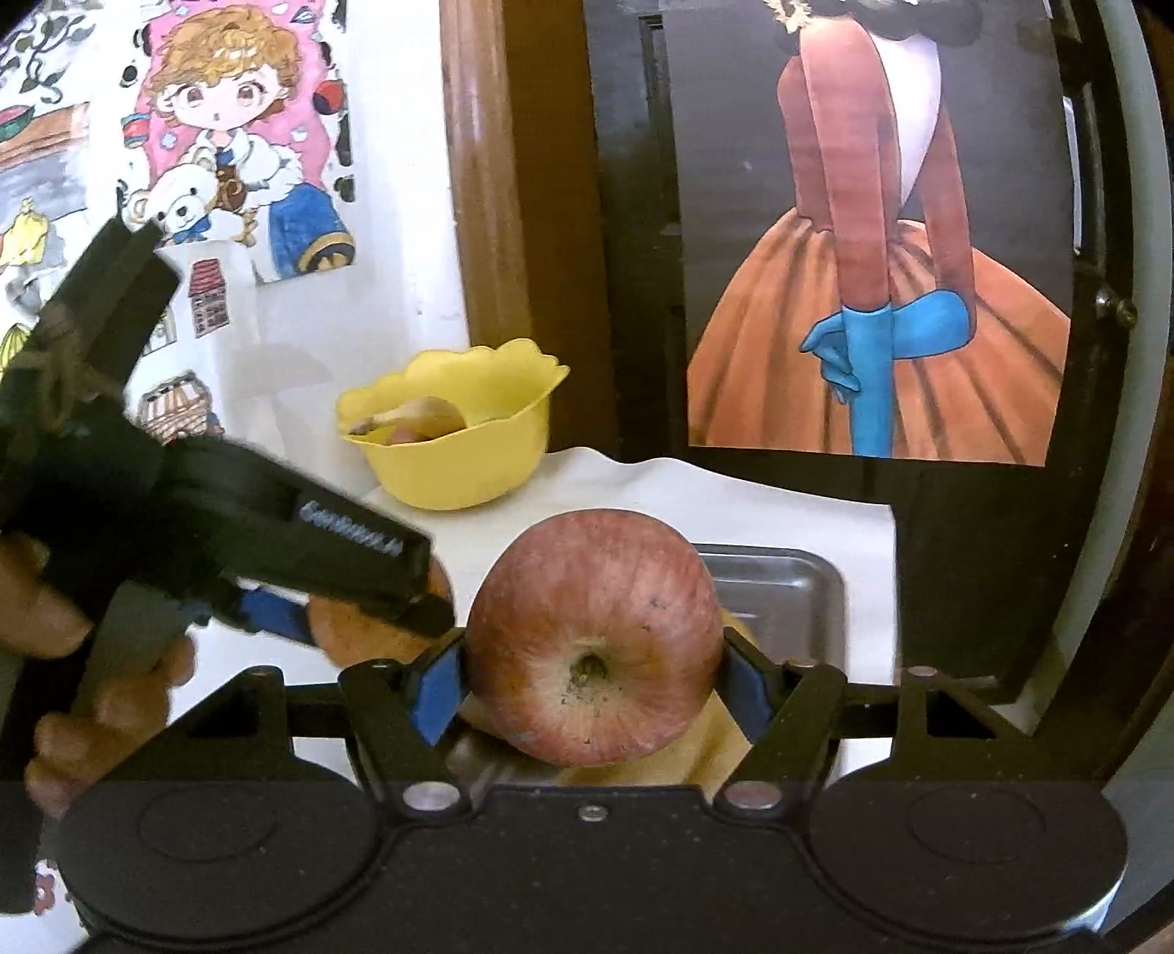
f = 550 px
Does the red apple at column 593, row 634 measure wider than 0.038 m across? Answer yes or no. Yes.
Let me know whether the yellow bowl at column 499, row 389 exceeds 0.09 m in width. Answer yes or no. Yes.
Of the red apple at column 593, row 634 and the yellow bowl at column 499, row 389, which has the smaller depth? red apple
